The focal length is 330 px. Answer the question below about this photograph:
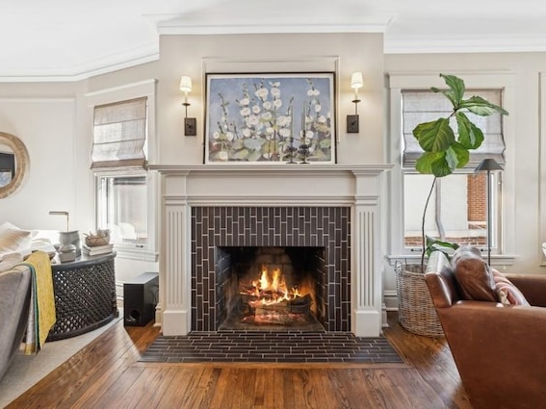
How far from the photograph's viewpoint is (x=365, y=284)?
9.14 ft

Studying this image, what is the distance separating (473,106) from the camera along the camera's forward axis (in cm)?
269

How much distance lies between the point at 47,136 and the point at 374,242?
393 centimetres

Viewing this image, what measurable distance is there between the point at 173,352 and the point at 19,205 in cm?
301

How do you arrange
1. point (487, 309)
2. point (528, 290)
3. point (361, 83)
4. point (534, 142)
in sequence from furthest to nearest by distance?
point (534, 142)
point (361, 83)
point (528, 290)
point (487, 309)

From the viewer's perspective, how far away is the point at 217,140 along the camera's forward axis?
292cm

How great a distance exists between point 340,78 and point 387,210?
138 cm

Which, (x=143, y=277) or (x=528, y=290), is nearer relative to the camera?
(x=528, y=290)

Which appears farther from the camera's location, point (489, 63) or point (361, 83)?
point (489, 63)

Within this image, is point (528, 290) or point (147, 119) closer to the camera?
point (528, 290)

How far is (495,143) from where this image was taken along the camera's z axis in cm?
334

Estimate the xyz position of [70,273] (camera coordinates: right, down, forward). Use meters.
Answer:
(-1.69, 0.58, 2.77)

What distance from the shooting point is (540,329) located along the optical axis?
5.14 ft

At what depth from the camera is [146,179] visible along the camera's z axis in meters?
3.58

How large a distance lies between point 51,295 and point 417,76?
3.78 m

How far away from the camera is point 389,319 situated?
319 cm

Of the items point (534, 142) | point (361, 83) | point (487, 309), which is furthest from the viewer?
point (534, 142)

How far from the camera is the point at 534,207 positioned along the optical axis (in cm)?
338

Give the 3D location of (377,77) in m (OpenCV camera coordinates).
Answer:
(0.91, -1.11, 2.90)

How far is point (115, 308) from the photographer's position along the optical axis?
3.24m

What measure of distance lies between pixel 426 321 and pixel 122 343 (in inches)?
99.9

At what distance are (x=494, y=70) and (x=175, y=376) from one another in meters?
3.97

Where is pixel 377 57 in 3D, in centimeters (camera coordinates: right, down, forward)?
(91, -129, 290)
